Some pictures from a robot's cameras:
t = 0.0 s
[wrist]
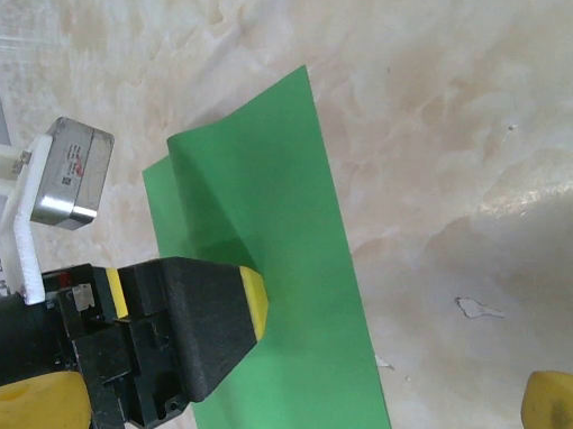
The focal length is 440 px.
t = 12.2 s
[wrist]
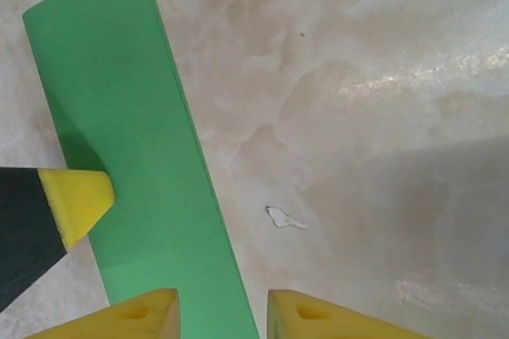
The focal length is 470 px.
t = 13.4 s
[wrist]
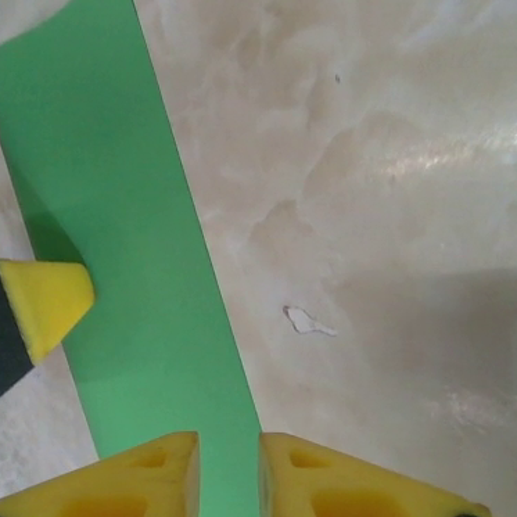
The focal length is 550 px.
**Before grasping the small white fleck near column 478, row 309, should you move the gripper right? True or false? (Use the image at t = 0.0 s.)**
true

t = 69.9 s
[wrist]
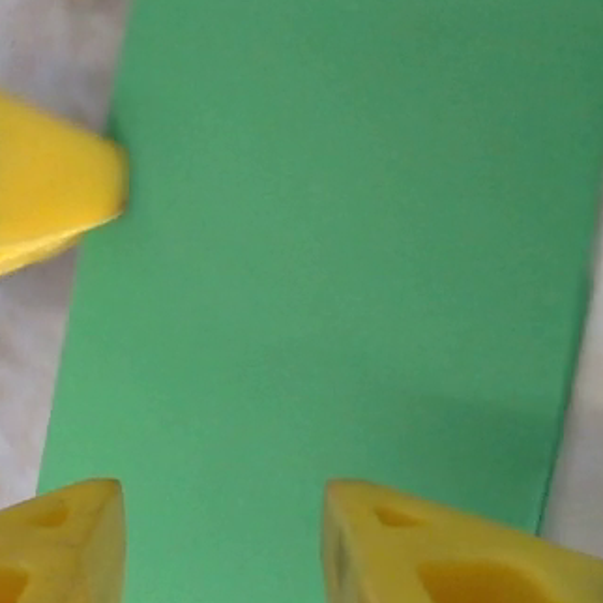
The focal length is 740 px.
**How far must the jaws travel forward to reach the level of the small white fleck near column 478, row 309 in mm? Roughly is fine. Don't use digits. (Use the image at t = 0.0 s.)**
fifty-two millimetres

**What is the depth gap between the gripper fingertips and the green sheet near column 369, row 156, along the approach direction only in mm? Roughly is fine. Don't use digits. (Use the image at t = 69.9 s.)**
seventy-six millimetres

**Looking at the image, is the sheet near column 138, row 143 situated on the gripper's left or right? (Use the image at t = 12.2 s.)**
left

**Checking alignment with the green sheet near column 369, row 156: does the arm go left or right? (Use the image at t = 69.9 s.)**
right

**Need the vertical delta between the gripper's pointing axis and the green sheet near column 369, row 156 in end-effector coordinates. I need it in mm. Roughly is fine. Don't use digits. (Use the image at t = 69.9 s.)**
twenty-one millimetres up

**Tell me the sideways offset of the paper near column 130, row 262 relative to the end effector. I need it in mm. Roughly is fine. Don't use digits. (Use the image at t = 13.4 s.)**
thirty-five millimetres left

